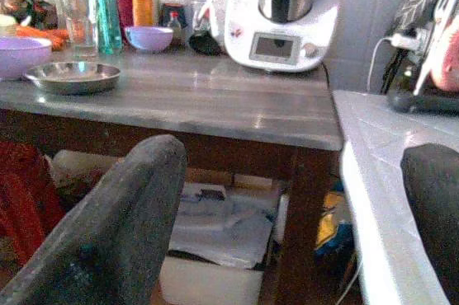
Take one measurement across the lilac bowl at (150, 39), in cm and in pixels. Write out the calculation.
True size ~ 12.4 cm
Edge pixels: (127, 39), (172, 39)
Size in pixels = 172 - 127 = 45 px
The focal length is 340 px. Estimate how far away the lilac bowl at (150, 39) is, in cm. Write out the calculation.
Distance from the camera = focal length * true size / size in pixels = 340 * 12.4 / 45 = 93.7 cm
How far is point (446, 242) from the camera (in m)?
0.080
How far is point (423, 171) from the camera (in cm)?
9.0
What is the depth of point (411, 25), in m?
0.876
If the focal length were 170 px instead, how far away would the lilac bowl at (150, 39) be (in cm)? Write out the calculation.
Distance from the camera = focal length * true size / size in pixels = 170 * 12.4 / 45 = 46.8 cm
